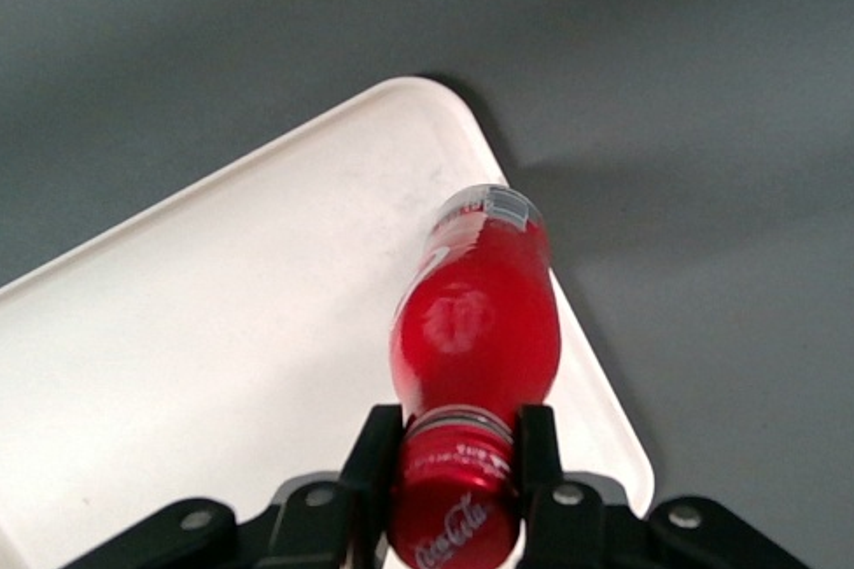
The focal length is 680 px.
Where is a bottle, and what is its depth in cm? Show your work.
Pixel: (473, 326)
Edge pixels: (390, 363), (543, 401)
Size in pixels = √((543 − 390)² + (401 − 363)²) = 158 px
True size ≈ 4.1 cm
Distance from the camera = focal length × true size / size in pixels = 680 × 4.1 / 158 = 17.6 cm
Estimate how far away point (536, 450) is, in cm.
12.7
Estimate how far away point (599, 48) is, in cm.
31.2
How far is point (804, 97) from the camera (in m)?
0.311
